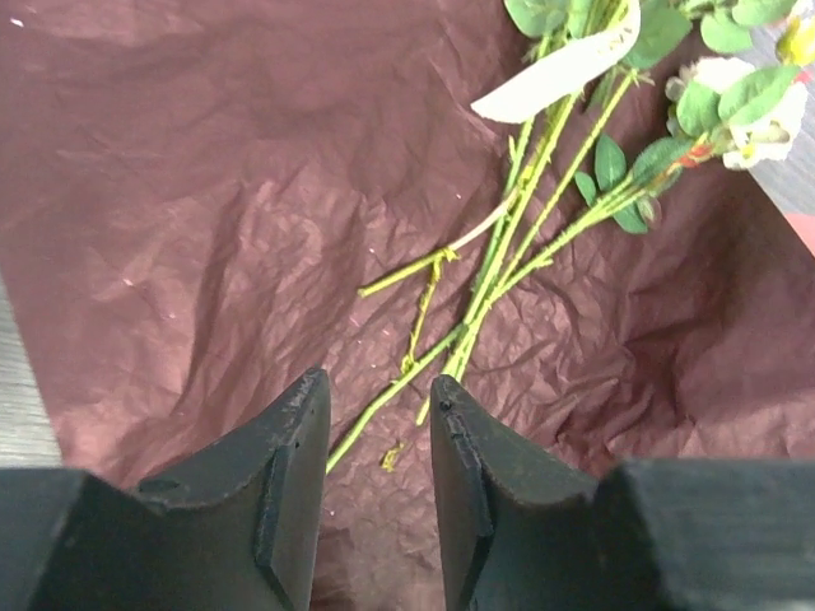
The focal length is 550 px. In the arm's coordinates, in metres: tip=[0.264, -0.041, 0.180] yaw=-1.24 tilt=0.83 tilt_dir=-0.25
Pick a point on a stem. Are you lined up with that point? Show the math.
Stem: at (436, 350)
Going straight down, the gripper lands at: (227, 293)
Error right in the picture ≈ 0.139 m
Error up in the picture ≈ -0.054 m
Picture right, in the arm's axes = (cos(yaw), sin(yaw)) = (cos(-1.24), sin(-1.24)) = (0.325, -0.946)
Picture up, in the arm's axes = (-sin(yaw), cos(yaw)) = (0.946, 0.325)
Move = error right * picture right + error up * picture up = 0.139 * (0.325, -0.946) + (-0.054) * (0.946, 0.325) = (-0.006, -0.149) m
Target = tip + move = (0.264, -0.041) + (-0.006, -0.149) = (0.258, -0.190) m
Distance to move = sqrt((-0.006)^2 + (-0.149)^2) = 0.149 m
Lined up (within 0.02 m)? 0.149 >= 0.02, so no
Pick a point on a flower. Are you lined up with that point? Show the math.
Flower: at (758, 140)
Going straight down, the gripper lands at: (227, 293)
Error right in the picture ≈ 0.406 m
Error up in the picture ≈ 0.089 m
Picture right, in the arm's axes = (cos(yaw), sin(yaw)) = (cos(-1.24), sin(-1.24)) = (0.325, -0.946)
Picture up, in the arm's axes = (-sin(yaw), cos(yaw)) = (0.946, 0.325)
Move = error right * picture right + error up * picture up = 0.406 * (0.325, -0.946) + 0.089 * (0.946, 0.325) = (0.216, -0.355) m
Target = tip + move = (0.264, -0.041) + (0.216, -0.355) = (0.480, -0.396) m
Distance to move = sqrt(0.216^2 + (-0.355)^2) = 0.416 m
Lined up (within 0.02 m)? 0.416 >= 0.02, so no
